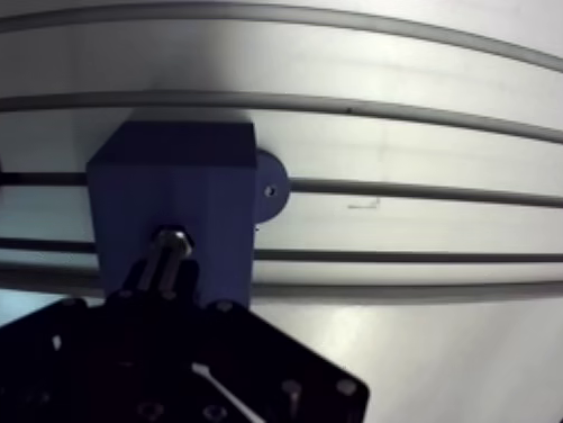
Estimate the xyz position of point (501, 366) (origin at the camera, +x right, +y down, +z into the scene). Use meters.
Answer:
(0.207, 0.140, 0.343)

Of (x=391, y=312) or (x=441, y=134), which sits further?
(x=391, y=312)

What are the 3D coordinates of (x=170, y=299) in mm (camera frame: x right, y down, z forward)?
(-34, 27, 128)

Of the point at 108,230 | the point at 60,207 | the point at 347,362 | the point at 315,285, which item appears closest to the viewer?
the point at 108,230

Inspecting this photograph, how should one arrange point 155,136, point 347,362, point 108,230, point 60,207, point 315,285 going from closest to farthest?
point 108,230 < point 155,136 < point 60,207 < point 315,285 < point 347,362

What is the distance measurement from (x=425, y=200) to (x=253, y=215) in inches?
5.36

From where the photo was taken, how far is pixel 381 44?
0.732ft

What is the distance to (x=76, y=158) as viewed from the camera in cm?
23.7

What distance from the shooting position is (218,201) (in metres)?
0.182

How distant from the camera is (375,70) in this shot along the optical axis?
0.753 feet

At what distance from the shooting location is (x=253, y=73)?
22.6 centimetres

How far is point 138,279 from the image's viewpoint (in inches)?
5.85

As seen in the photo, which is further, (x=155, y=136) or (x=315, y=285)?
(x=315, y=285)

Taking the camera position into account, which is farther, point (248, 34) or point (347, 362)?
point (347, 362)

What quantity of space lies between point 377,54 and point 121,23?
0.141 metres

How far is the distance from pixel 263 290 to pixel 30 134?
0.602 ft

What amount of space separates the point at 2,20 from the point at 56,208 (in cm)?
12.6

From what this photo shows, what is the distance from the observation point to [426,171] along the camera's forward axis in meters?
0.260

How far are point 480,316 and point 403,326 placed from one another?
2.63 inches

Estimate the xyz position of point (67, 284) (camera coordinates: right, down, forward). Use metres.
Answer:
(-0.150, 0.051, 0.274)

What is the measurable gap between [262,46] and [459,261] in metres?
0.204

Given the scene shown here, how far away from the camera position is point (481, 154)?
25.8cm

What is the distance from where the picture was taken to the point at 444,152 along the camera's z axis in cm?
25.5
